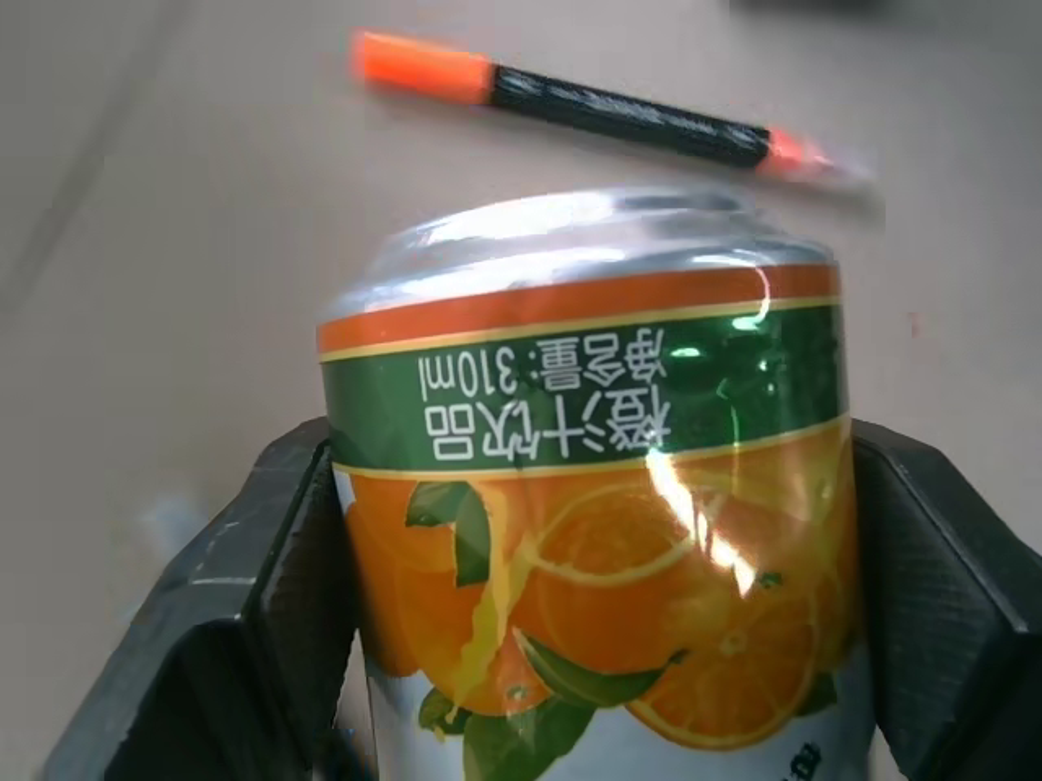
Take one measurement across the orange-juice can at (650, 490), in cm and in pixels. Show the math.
Actual size ≈ 5.5 cm
Edges: (345, 515), (852, 475)
Size in the image = √((852 − 345)² + (515 − 475)²) = 509 px
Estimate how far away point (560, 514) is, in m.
0.060
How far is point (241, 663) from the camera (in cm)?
6.0
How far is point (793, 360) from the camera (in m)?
0.063
